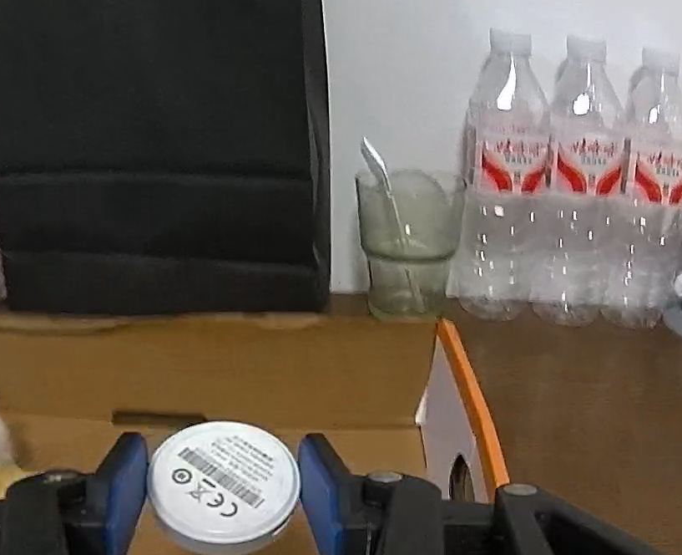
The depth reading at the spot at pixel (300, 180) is 40 centimetres.
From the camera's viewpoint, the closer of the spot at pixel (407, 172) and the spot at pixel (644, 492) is the spot at pixel (644, 492).
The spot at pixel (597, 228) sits 47 centimetres from the camera.
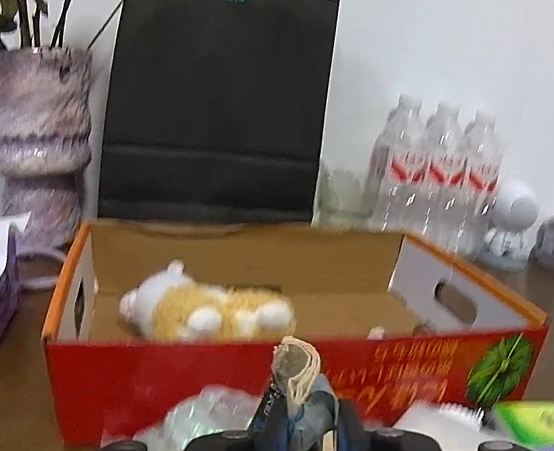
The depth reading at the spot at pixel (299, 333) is 42 centimetres.
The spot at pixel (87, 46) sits 61 centimetres from the camera.
